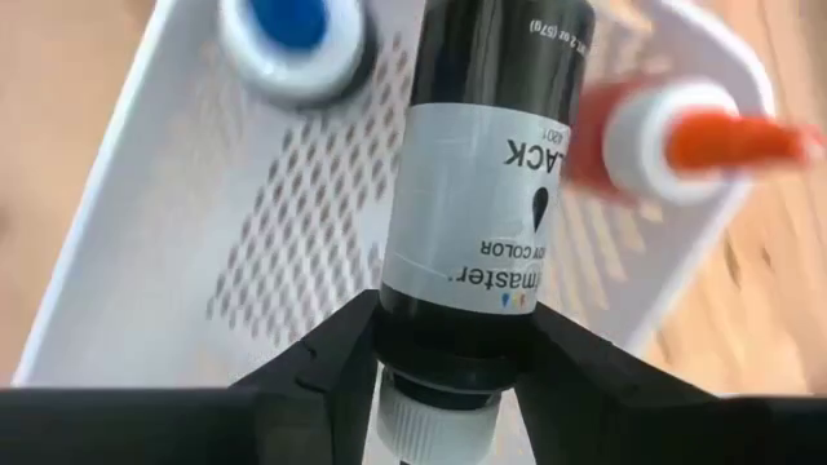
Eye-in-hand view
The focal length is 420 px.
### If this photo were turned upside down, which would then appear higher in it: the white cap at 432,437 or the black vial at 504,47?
the white cap

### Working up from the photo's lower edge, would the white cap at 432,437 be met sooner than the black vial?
yes

